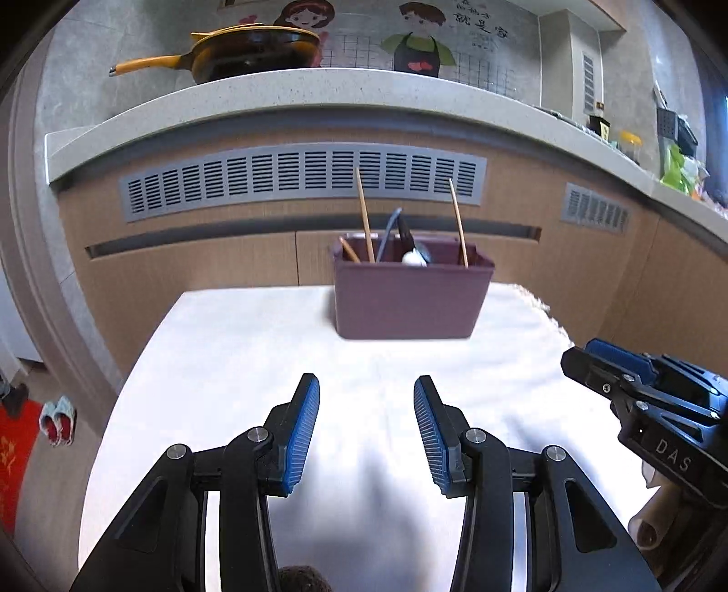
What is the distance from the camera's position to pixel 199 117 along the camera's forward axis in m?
0.259

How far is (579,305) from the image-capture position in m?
0.576

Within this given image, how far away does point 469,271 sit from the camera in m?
0.296

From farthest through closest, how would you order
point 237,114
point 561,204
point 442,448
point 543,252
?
point 543,252, point 561,204, point 237,114, point 442,448

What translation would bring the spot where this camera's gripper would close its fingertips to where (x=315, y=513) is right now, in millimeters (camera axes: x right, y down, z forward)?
(-38, 123, 40)

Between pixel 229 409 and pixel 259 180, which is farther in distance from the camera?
pixel 259 180

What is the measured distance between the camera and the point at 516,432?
0.762 feet

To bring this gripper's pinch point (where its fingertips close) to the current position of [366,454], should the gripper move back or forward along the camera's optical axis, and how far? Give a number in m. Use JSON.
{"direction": "forward", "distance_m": 0.089}

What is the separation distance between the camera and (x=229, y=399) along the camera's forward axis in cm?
25.5

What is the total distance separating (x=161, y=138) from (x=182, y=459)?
1.465 feet

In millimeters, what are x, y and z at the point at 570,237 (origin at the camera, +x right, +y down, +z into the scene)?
(434, -150, 461)

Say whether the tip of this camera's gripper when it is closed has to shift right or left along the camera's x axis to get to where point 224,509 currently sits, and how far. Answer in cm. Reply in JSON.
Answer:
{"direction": "left", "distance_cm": 3.2}

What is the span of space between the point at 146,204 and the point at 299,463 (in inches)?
18.35

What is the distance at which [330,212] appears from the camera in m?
0.391

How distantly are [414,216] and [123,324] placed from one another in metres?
0.618

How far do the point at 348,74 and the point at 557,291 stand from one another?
59.8 cm

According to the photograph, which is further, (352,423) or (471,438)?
(352,423)

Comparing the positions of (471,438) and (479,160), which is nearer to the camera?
(471,438)

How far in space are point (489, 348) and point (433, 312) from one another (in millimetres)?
96

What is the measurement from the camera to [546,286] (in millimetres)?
523

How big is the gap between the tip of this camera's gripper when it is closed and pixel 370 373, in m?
0.175

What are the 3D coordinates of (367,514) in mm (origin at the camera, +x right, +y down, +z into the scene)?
(2, 159, 173)

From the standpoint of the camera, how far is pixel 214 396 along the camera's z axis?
0.253 meters

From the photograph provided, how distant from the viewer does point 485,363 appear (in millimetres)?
316

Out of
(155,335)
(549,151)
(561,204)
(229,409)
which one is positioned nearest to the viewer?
(229,409)

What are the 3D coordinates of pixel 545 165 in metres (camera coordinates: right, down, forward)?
(0.323, -0.254, 0.376)

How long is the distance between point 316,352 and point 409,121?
1.106ft
